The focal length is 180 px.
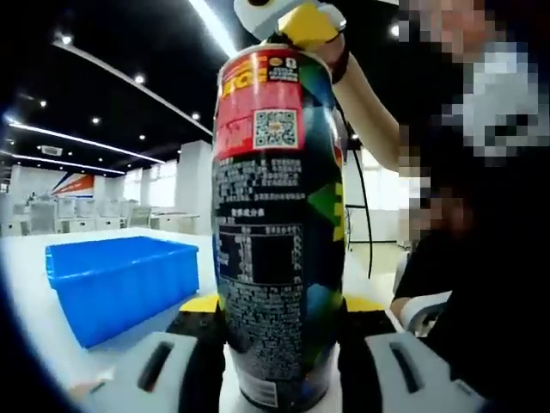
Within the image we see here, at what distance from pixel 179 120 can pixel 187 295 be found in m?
4.174

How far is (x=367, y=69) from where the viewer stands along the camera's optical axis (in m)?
1.756

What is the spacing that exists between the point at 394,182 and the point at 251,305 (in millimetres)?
4735

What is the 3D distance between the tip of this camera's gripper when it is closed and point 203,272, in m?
0.284

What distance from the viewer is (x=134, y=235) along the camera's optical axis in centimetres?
64.5

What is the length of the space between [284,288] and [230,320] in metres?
0.033

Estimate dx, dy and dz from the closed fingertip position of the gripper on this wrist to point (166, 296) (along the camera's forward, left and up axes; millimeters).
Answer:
(61, 152, -65)

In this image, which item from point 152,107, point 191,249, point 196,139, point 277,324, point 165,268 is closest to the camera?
point 277,324

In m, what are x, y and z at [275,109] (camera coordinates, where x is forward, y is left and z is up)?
(0.062, 0.003, 0.038)

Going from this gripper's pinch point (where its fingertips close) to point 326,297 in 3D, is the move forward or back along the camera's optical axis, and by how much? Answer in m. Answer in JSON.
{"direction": "back", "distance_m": 0.057}

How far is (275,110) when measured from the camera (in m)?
0.062

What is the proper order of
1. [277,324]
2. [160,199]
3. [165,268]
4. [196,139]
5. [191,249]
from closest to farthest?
[277,324] < [165,268] < [191,249] < [196,139] < [160,199]

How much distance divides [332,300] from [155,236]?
2.874ft

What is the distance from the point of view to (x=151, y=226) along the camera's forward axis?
238.4cm

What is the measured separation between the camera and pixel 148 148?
401.8 cm

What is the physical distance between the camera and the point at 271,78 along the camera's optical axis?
63 millimetres

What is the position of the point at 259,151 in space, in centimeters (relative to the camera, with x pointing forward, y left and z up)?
(6.1, 0.8, 2.0)

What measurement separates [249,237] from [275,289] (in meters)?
0.021

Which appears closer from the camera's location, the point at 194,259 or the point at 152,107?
the point at 194,259

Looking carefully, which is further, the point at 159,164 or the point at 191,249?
the point at 159,164

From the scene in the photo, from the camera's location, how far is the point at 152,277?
0.541ft

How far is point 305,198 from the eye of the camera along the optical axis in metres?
0.063

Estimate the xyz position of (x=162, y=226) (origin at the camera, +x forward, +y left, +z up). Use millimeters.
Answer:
(2516, 1963, -284)

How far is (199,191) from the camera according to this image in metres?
3.957

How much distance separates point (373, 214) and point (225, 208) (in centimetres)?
445.2

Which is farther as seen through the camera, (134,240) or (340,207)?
(134,240)

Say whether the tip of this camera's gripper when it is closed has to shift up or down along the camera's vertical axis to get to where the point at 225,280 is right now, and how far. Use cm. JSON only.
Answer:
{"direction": "up", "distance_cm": 2.1}
